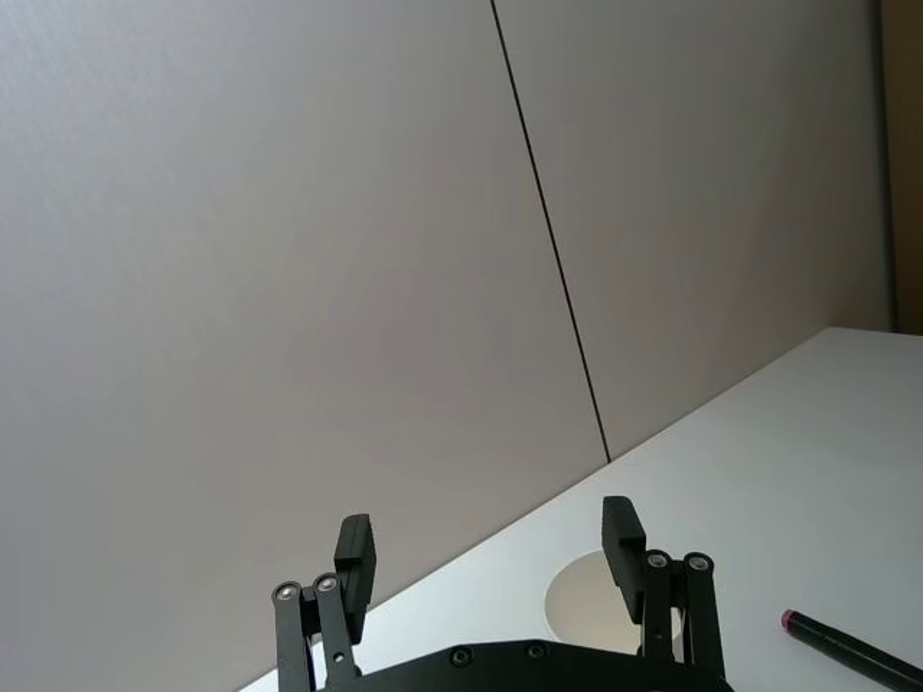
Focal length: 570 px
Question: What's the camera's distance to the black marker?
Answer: around 13.8 in

